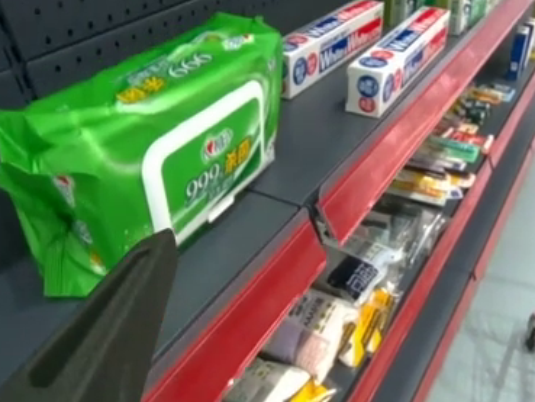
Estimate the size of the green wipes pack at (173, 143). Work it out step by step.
Physical span ≈ 18.6 cm
Opposite edges: (18, 212), (278, 98)
Span in pixels = sqrt((278 - 18)^2 + (212 - 98)^2) = 284 px
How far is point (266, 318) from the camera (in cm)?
31.2
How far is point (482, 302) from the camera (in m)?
1.472
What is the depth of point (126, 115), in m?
0.242
